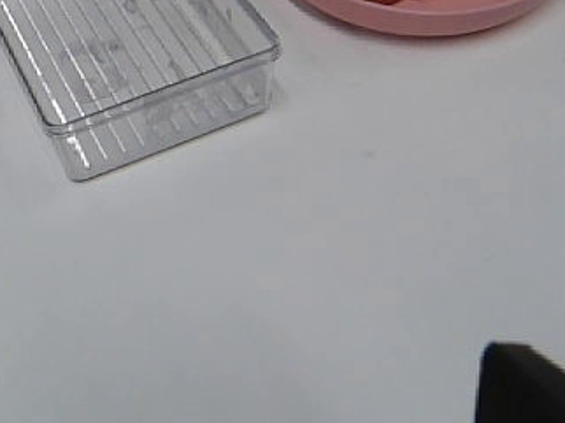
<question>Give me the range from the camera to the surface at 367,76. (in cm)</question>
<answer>51.3</answer>
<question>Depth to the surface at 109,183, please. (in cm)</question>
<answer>46.0</answer>
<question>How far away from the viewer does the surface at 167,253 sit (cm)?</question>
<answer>43.3</answer>
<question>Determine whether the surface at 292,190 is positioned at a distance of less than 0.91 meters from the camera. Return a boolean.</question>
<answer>True</answer>
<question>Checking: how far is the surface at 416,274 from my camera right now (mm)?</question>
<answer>428</answer>
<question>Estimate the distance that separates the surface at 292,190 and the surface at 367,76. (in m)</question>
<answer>0.098</answer>
